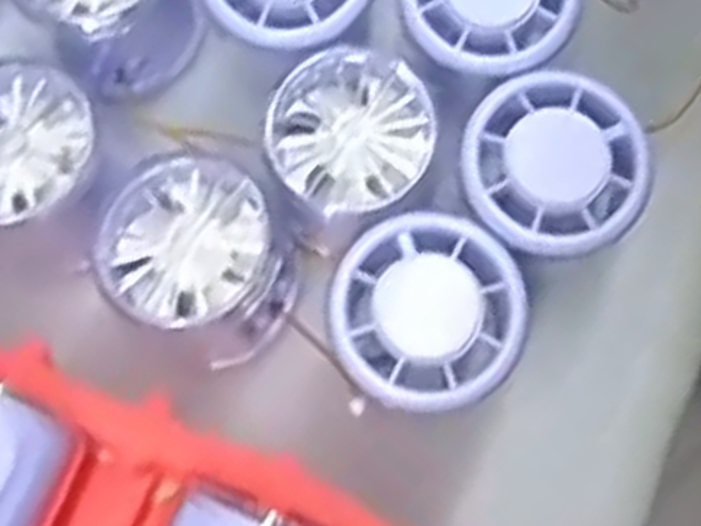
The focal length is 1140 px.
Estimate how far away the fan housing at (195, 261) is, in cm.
36.4
